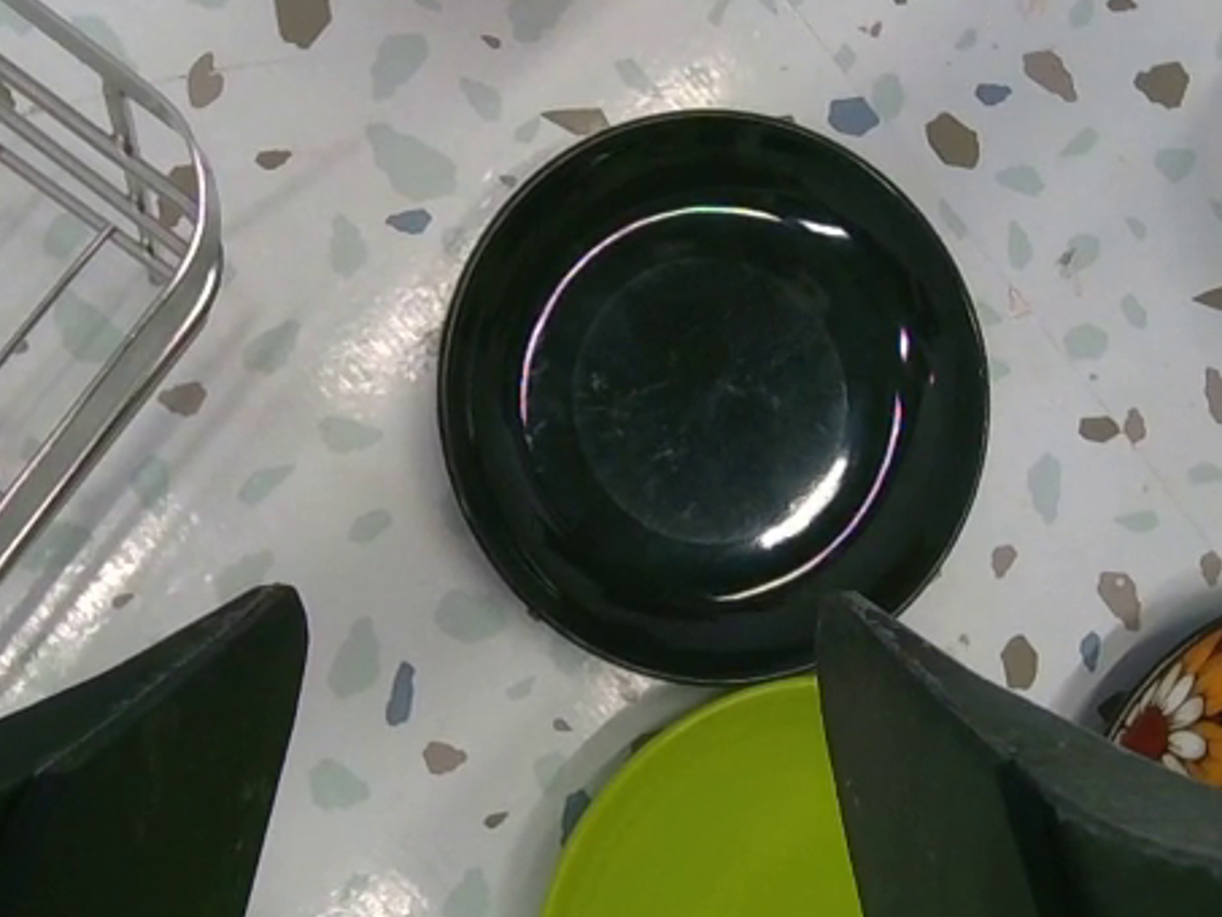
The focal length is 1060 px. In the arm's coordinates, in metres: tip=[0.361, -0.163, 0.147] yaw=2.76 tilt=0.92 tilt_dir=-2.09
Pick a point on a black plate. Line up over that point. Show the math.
Black plate: pixel (716, 373)
Spot straight below the gripper: (495, 566)
Offset right in the picture ≈ 0.061 m
Offset up in the picture ≈ 0.052 m
Picture right, in the arm's axes = (cos(yaw), sin(yaw)) = (cos(2.76), sin(2.76)) = (-0.928, 0.372)
Picture up, in the arm's axes = (-sin(yaw), cos(yaw)) = (-0.372, -0.928)
Move = offset right · picture right + offset up · picture up = 0.061 · (-0.928, 0.372) + 0.052 · (-0.372, -0.928) = (-0.076, -0.026) m
Goal = tip + move = (0.361, -0.163) + (-0.076, -0.026) = (0.285, -0.189) m
Distance to move = √((-0.076)² + (-0.026)²) = 0.080 m
Lined up before moving (within 0.02 m)? 0.080 ≥ 0.02, so no
